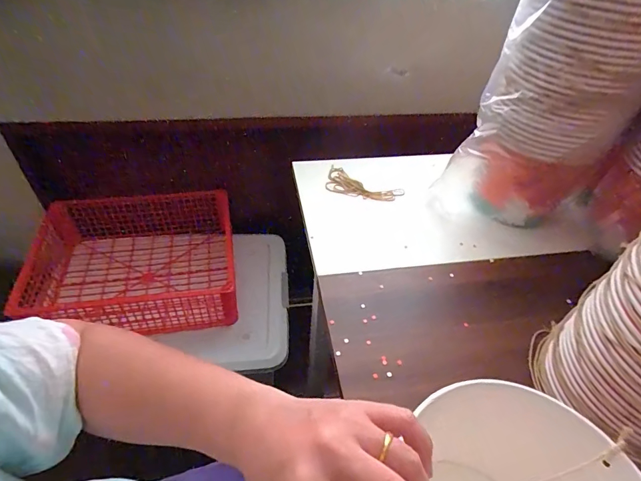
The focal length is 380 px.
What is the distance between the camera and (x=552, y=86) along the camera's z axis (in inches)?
18.23

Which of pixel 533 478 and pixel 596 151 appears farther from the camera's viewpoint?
pixel 596 151

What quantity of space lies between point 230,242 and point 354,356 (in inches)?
28.84

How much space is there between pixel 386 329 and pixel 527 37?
397 millimetres

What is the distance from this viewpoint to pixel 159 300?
0.926 m

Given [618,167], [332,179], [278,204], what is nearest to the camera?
[618,167]

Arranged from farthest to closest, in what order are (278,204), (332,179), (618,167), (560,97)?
(278,204)
(332,179)
(618,167)
(560,97)

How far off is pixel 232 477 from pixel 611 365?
0.473 metres

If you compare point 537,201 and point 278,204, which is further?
point 278,204

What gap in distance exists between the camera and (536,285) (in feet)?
1.712

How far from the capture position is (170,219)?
1059mm

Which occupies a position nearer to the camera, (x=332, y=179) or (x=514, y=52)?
(x=514, y=52)

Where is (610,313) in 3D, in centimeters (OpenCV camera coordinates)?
(25.7, 6.5, 33.5)

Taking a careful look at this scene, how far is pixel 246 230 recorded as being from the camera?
111.8 cm

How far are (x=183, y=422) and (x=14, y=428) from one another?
10.3 cm

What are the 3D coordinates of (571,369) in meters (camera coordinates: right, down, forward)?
(0.253, 0.130, 0.381)

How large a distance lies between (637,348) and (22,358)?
462 millimetres

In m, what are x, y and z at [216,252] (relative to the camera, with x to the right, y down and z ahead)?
(-0.294, 0.033, 1.068)

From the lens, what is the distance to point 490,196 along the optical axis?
0.573 meters

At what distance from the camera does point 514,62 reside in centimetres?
50.3

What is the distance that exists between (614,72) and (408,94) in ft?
2.295

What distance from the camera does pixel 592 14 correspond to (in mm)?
411

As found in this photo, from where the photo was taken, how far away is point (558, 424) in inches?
10.50
